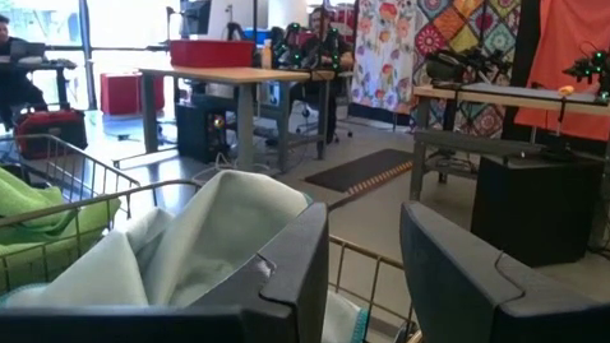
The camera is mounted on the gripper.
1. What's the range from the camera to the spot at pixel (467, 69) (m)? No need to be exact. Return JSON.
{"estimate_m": 2.9}
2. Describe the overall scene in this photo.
Dark gripper fingers are in the foreground, near wire baskets holding pale and green cloths. Behind them is a bright workspace with wood-topped tables, robotic-looking equipment and red containers. Patterned and orange fabrics hang in the background, and a person sits at the far left.
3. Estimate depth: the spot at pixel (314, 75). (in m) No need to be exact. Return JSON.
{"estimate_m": 3.5}
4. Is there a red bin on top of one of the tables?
Yes, there is.
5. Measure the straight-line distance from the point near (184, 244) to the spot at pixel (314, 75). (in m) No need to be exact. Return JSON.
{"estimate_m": 3.4}
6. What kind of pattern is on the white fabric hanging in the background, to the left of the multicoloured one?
A colourful floral pattern
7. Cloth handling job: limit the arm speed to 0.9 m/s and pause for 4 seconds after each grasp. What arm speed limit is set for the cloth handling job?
The arm speed limit is 0.9 m/s.
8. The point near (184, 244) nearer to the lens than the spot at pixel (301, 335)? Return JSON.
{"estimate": false}
